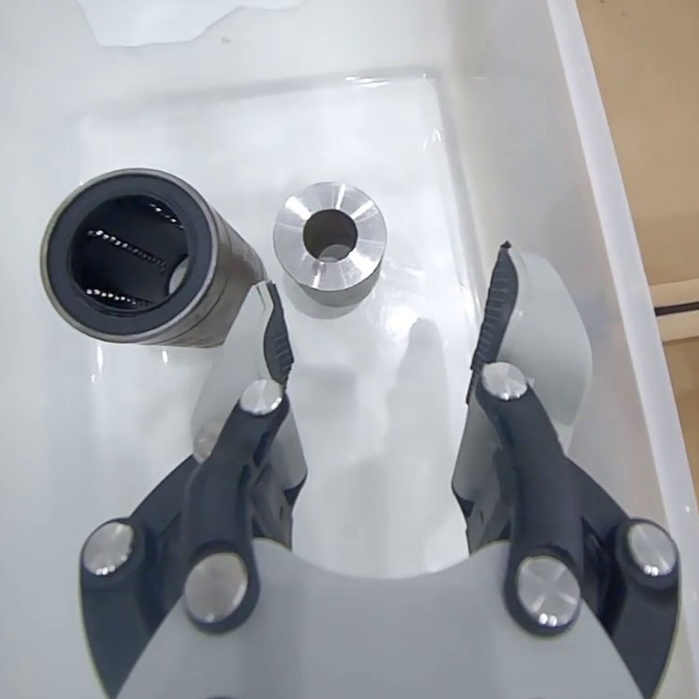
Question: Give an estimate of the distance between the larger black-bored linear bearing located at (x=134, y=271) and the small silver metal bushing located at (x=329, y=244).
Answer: 66 millimetres

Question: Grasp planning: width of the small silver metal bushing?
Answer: 41 millimetres

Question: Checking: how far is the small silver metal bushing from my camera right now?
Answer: 162 millimetres

